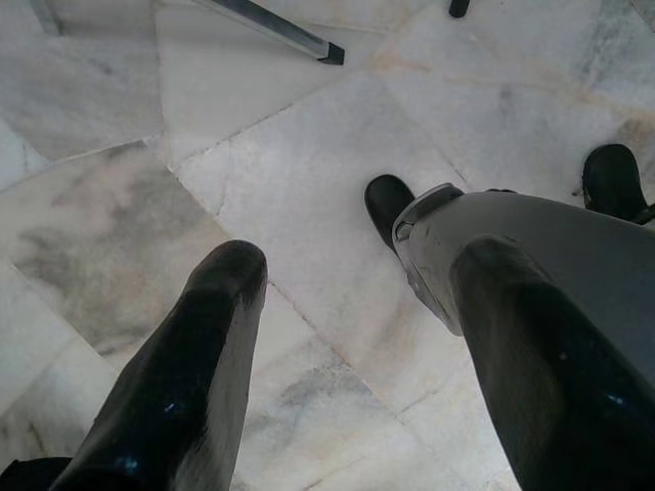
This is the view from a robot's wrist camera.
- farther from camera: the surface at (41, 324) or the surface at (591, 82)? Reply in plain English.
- The surface at (41, 324), it's more distant.
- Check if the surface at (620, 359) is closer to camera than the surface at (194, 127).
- Yes
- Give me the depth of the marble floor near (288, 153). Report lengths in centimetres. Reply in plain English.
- 58.4 centimeters.
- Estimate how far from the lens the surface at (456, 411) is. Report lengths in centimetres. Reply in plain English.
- It's 62.5 centimeters away.
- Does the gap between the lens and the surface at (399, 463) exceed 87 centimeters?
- No
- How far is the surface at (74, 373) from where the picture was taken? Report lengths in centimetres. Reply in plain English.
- Approximately 65.1 centimeters.
